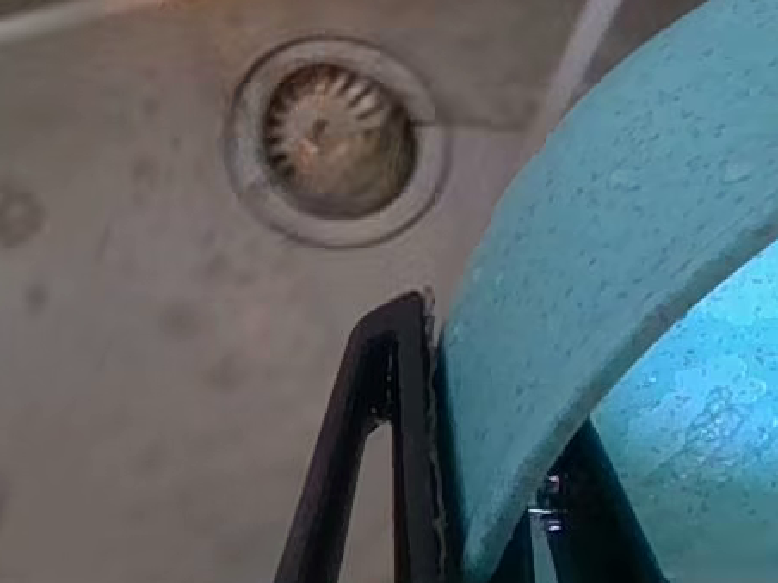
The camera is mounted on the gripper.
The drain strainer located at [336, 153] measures 119 millimeters across.
